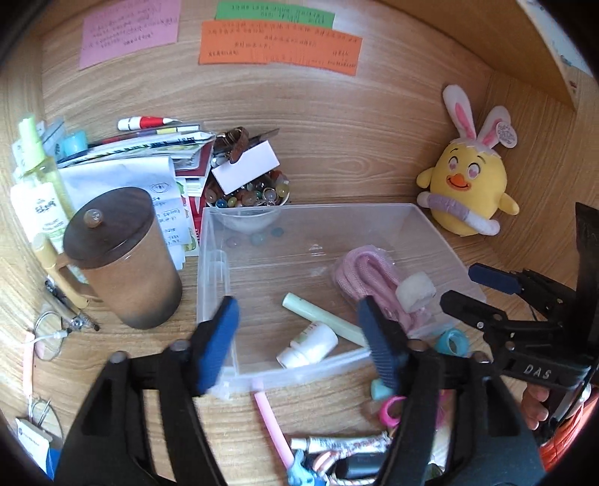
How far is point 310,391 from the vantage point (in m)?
0.170

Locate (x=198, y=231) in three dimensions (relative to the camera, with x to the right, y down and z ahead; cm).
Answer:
(-11.3, -1.2, 24.1)

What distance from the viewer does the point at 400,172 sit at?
39.5 cm

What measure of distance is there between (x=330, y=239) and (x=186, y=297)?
179 mm

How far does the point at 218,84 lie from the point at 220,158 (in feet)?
0.339

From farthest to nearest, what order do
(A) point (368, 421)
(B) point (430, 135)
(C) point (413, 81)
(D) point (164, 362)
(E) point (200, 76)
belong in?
1. (B) point (430, 135)
2. (C) point (413, 81)
3. (E) point (200, 76)
4. (A) point (368, 421)
5. (D) point (164, 362)

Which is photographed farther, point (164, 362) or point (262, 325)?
point (262, 325)

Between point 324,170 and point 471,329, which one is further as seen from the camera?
point 324,170

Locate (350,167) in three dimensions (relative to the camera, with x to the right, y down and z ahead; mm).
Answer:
(85, -124, 363)

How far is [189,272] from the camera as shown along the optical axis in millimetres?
244

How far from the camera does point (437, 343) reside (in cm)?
20.5

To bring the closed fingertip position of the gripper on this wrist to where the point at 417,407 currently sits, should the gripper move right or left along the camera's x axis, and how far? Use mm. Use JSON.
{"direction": "right", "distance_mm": 32}

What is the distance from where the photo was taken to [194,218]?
22.9cm

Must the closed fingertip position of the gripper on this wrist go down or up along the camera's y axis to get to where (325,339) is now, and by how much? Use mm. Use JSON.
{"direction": "down", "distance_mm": 45}

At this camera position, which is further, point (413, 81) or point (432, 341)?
point (413, 81)

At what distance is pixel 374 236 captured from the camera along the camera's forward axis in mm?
294

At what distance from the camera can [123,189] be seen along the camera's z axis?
15.5 centimetres

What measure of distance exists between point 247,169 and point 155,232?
0.127 meters

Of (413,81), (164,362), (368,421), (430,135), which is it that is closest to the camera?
(164,362)

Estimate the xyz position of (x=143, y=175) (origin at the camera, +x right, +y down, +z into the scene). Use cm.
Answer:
(-12.7, -5.5, 15.1)

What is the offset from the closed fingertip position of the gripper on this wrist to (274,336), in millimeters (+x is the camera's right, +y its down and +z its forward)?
(-22, 55, 74)

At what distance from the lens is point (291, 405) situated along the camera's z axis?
159mm

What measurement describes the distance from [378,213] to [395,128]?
180 mm

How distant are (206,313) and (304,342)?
8.2 centimetres

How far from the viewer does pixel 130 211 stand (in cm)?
13.9

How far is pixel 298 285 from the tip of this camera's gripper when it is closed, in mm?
122

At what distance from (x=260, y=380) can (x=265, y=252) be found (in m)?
0.174
